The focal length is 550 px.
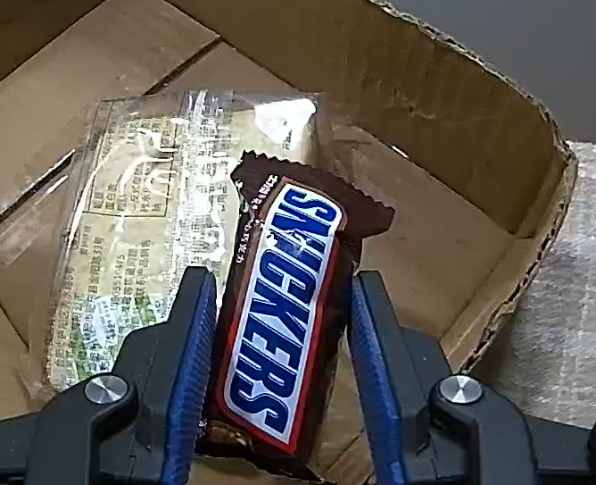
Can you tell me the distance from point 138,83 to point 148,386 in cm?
18.7

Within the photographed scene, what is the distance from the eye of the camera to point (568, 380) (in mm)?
175

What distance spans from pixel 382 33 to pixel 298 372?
118mm

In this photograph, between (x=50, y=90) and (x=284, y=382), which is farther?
(x=50, y=90)

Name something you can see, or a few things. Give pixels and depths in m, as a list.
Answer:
- open cardboard box (366, 46): 0.184 m

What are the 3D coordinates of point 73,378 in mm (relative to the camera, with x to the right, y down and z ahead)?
(-65, 42, 149)

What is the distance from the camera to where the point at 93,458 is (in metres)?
0.067

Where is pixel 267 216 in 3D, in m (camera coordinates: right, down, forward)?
(-0.007, -0.006, 0.119)

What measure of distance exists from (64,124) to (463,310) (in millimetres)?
187

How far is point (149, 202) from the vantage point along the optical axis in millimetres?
166

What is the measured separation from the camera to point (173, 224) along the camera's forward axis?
0.162 m

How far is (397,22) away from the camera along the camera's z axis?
0.547 ft

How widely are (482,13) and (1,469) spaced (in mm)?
709

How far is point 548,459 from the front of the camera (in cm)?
7.3

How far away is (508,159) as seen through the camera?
0.560 ft

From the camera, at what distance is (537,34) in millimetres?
638

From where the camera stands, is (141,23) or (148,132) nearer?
(148,132)

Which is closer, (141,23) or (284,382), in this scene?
(284,382)
